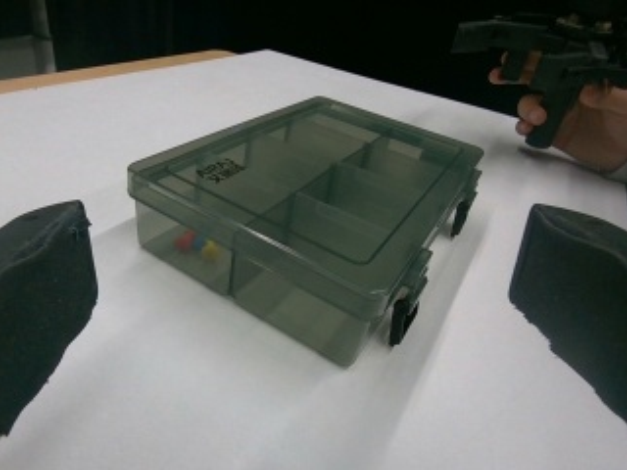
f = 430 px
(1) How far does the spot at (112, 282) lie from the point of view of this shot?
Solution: 19.2 cm
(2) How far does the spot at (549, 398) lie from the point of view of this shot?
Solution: 18.9 cm
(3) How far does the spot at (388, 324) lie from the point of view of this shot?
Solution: 20.5 cm
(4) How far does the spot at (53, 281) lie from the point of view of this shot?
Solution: 6.7 cm
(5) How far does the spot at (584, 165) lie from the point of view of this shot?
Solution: 46.0 cm
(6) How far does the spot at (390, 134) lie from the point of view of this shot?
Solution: 32.5 cm
